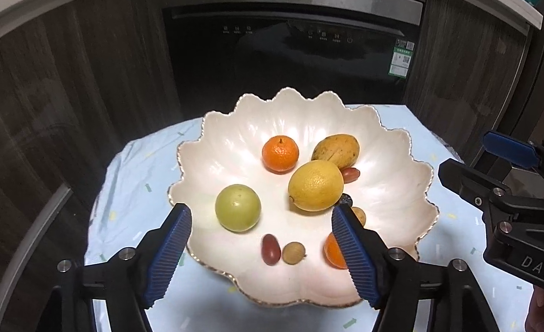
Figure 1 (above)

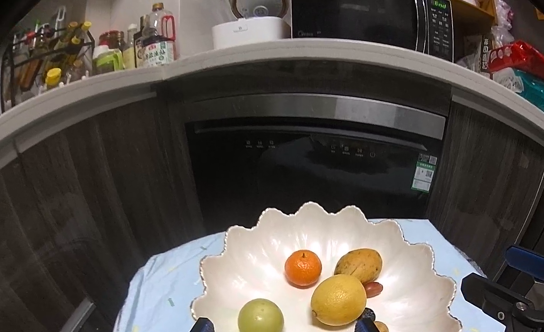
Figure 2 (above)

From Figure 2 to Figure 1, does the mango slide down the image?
no
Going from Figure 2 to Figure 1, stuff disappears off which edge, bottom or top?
top
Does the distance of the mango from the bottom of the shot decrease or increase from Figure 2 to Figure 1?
increase
